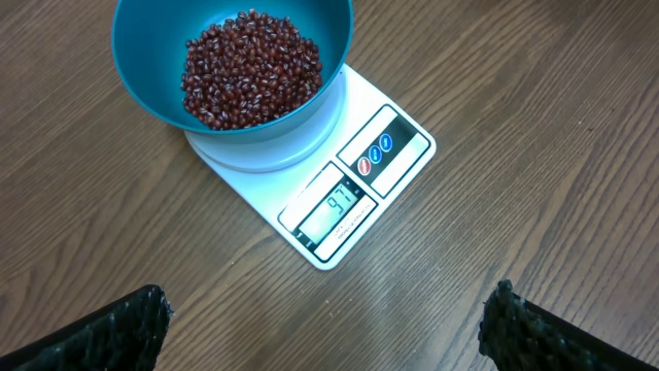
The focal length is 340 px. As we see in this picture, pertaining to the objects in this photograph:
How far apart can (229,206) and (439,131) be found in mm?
205

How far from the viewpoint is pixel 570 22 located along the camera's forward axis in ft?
1.11

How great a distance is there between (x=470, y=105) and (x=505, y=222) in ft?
0.37

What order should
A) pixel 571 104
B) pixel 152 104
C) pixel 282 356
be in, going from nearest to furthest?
pixel 152 104 < pixel 282 356 < pixel 571 104

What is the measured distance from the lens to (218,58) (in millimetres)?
279

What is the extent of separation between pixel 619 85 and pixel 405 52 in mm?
209

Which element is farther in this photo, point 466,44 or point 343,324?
point 466,44

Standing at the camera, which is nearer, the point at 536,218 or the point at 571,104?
the point at 536,218

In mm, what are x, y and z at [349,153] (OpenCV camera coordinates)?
(15, -29, 287)

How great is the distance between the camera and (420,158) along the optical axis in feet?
0.95

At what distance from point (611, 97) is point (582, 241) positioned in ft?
0.48

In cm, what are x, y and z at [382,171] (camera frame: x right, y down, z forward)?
(4.4, -1.3, 28.7)

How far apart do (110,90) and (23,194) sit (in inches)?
4.92

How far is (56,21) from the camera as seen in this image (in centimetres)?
35.4

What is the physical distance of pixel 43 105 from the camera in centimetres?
32.9

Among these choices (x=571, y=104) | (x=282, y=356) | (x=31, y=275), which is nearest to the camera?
(x=282, y=356)

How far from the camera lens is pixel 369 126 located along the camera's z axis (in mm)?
292

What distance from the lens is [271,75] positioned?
0.27 m

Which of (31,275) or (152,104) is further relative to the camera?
(31,275)

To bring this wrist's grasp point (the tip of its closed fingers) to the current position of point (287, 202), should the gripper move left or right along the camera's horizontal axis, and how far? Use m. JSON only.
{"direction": "left", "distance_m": 0.035}

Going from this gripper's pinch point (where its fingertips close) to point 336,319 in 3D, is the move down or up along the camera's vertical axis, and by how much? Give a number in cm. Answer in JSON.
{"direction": "down", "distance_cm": 7.6}

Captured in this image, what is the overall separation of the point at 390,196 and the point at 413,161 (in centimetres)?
3.7

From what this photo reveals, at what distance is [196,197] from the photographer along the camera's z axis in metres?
0.30

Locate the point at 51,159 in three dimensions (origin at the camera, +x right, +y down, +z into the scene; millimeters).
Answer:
(-267, -26, 315)

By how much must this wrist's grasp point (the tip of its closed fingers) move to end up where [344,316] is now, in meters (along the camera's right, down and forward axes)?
(0.012, 0.073, 0.180)

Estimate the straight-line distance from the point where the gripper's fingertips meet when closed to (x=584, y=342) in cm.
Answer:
5.9

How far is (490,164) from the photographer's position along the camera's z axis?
0.997ft
